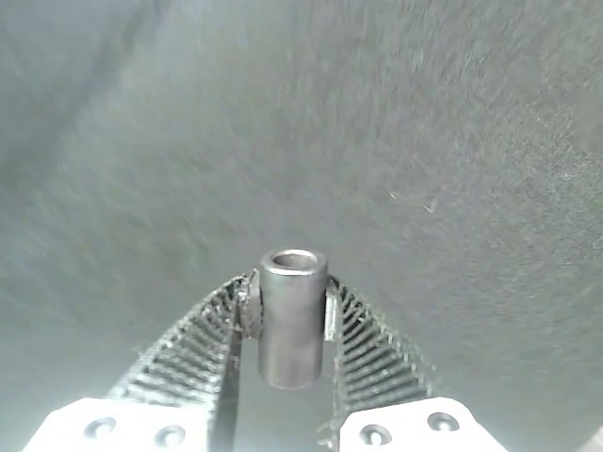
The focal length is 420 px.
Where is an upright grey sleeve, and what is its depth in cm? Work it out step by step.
Pixel: (291, 316)
Edge pixels: (292, 389), (294, 250)
Span in pixels = sqrt((294 - 292)^2 + (389 - 250)^2) = 139 px
True span: about 4.2 cm
Distance = focal length * true span / span in pixels = 420 * 4.2 / 139 = 12.7 cm
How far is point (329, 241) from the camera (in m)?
0.208
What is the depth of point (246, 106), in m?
0.196
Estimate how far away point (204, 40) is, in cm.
19.1
